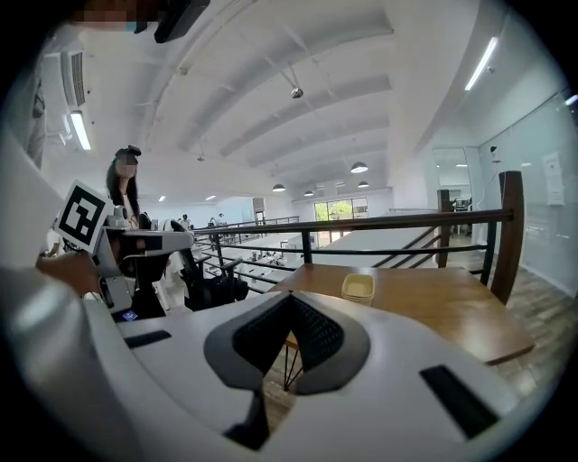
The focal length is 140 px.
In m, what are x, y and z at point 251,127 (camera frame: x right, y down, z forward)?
(-1.127, -2.788, 3.273)

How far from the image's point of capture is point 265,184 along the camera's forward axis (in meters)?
5.97

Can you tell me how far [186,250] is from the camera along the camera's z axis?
0.78 m

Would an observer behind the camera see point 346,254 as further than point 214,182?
No

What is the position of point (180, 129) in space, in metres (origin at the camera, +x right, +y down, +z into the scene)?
(-2.913, -2.544, 2.515)

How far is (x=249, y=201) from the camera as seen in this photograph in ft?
19.45

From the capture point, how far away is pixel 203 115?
2350 mm

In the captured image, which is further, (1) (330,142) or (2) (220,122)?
(1) (330,142)

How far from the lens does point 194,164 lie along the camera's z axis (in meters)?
3.98

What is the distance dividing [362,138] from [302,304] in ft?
17.15

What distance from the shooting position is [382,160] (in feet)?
14.85

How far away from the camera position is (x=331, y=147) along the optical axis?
4360 mm

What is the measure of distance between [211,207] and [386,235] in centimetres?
601.3

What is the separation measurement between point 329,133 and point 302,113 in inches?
48.78

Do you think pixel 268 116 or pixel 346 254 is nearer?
pixel 346 254

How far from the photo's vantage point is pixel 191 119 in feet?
7.69

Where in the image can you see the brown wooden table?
(433, 308)

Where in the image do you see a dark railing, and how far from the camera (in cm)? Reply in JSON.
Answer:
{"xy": [397, 221], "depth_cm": 69.0}

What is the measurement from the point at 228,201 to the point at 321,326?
628.6 cm
